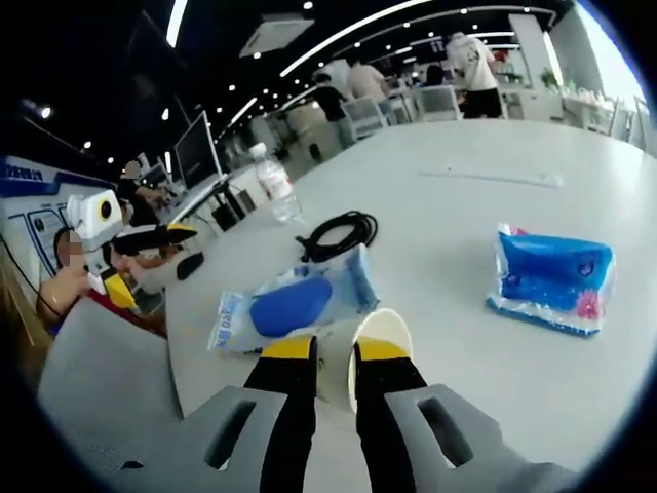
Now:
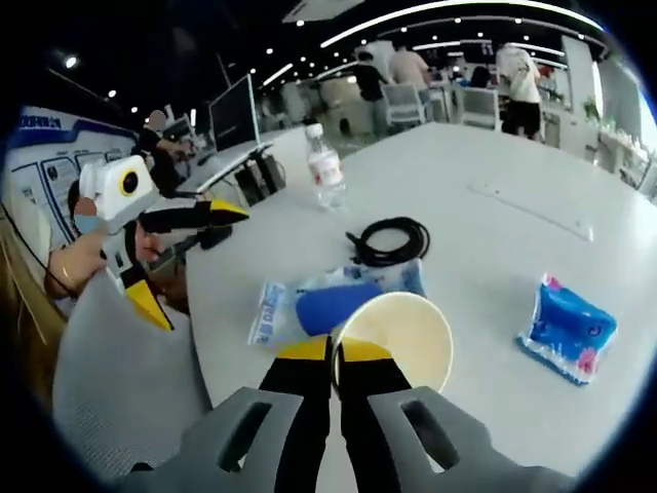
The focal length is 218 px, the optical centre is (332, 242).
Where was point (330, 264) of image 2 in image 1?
[282, 268]
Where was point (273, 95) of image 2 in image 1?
[243, 131]
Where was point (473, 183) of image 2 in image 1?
[425, 168]
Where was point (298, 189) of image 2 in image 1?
[261, 212]
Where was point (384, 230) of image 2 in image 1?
[333, 228]
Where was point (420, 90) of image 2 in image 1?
[380, 102]
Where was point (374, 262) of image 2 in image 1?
[321, 257]
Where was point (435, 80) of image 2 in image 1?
[393, 89]
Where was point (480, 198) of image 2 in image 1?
[432, 179]
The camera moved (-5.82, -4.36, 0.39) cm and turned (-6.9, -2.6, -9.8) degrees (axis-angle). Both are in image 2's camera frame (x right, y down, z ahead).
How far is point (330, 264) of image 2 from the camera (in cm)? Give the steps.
Match in image 1: (282, 268)
Lens distortion: small
With the camera's turn undone = (282, 268) rotated by (6.9, 2.6, 9.8) degrees = (291, 234)
Disparity in x = 291 − 330 = -39 px
Pixels from centre = 291 − 332 = -41 px
Depth = (focal length × move right − pixels from centre × move ahead) ÷ disparity = (218 × (-5.82) − (-41) × 0.39) ÷ (-39) = (-1268.76 − (-15.99)) ÷ (-39) = -1252.77 ÷ (-39) = 32.1 cm
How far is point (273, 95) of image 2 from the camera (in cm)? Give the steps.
Match in image 1: (243, 131)
Lens distortion: too large to triangulate
Depth ≈ 420.1 cm
